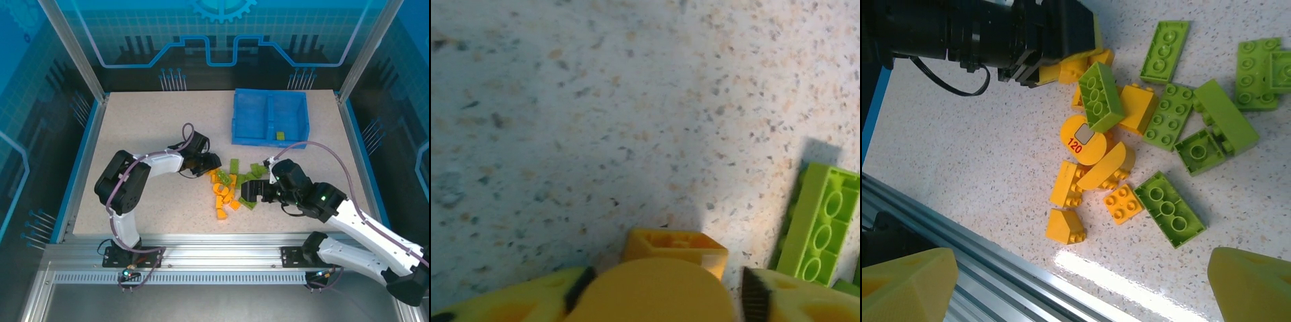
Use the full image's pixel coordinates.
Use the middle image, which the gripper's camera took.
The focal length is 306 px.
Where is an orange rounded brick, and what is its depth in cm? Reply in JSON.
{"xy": [649, 298], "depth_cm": 6.7}
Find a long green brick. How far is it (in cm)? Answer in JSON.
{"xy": [822, 218], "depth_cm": 13.5}
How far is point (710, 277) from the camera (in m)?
0.076
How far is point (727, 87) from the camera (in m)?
0.106
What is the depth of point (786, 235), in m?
0.143
